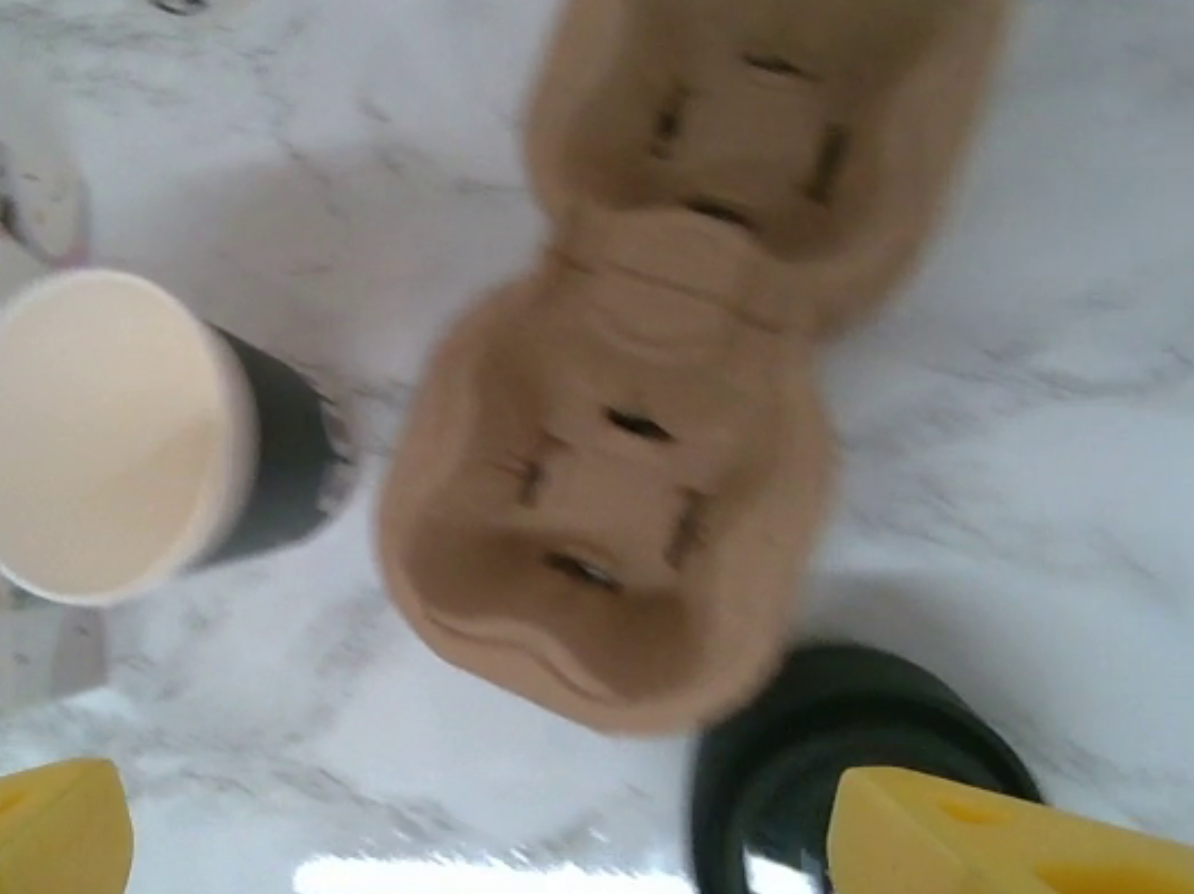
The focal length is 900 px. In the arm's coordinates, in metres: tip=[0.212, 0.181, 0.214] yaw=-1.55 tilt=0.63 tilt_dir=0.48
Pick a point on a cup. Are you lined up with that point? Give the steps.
Cup: at (89, 434)
Spot straight below the gripper: (649, 660)
Error right in the image ≈ -0.150 m
Error up in the image ≈ 0.059 m
Image right, in the arm's axes = (cos(yaw), sin(yaw)) = (cos(-1.55), sin(-1.55)) = (0.021, -1.000)
Image up, in the arm's axes = (-sin(yaw), cos(yaw)) = (1.000, 0.021)
Move = error right × image right + error up × image up = -0.150 × (0.021, -1.000) + 0.059 × (1.000, 0.021) = (0.056, 0.151) m
Target = tip + move = (0.212, 0.181) + (0.056, 0.151) = (0.268, 0.332) m
Length of the move = √(0.056² + 0.151²) = 0.161 m
Lined up (within 0.02 m)? 0.161 ≥ 0.02, so no
